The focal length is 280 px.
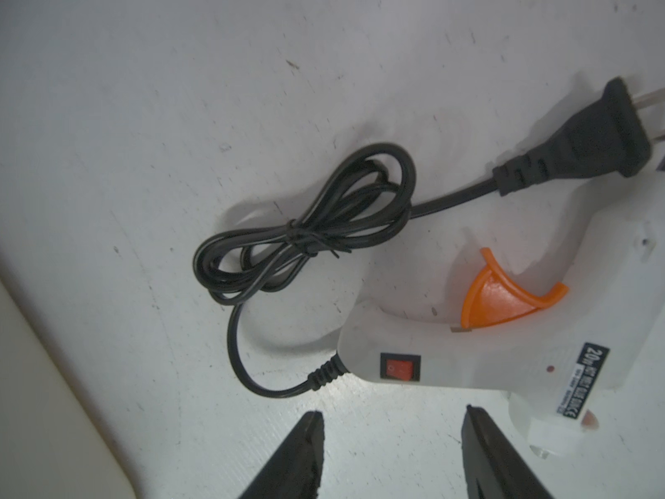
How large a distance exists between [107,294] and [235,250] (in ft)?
0.212

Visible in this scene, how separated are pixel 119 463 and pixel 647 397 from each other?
266mm

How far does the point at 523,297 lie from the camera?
0.342ft

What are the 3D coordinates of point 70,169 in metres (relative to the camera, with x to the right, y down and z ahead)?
(-0.111, -0.032, 0.132)

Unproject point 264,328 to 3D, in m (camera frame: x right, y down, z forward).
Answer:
(-0.031, 0.034, 0.133)

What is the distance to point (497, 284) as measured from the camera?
0.108 meters

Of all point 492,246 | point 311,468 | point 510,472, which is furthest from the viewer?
point 492,246

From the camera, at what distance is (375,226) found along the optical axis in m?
0.106

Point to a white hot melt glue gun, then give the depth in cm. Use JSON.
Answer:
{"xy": [517, 311], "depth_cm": 10.8}

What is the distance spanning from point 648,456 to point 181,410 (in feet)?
0.731

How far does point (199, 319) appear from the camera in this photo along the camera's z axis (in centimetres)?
13.6

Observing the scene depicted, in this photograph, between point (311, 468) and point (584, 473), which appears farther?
point (584, 473)

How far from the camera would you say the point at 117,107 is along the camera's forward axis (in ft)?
0.403

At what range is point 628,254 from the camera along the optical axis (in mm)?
86

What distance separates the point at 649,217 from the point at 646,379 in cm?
7.4

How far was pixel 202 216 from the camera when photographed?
12.6cm

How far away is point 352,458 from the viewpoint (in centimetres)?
13.9

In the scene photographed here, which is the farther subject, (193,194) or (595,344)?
(193,194)
